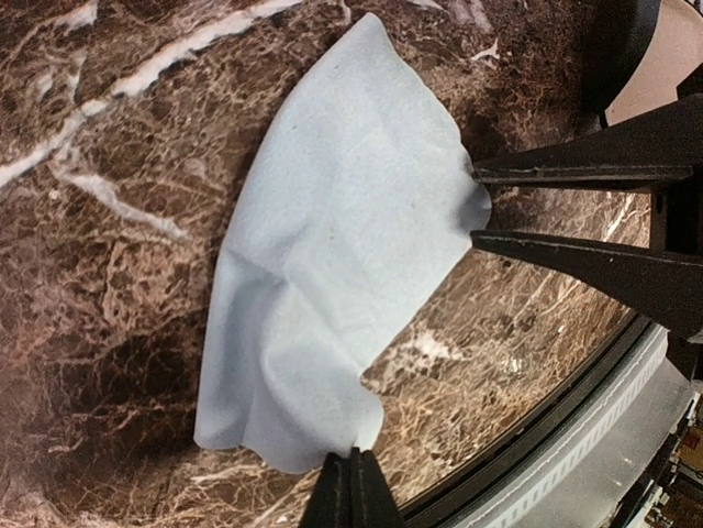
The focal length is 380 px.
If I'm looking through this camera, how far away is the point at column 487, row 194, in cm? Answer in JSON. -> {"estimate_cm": 12.6}
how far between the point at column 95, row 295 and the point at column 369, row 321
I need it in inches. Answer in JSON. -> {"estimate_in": 3.2}
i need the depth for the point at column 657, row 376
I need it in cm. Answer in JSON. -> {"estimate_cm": 30.4}
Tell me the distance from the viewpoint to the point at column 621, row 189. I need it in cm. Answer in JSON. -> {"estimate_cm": 11.1}
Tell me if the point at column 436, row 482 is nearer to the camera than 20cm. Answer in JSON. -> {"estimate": true}
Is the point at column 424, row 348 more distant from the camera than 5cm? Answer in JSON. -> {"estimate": true}
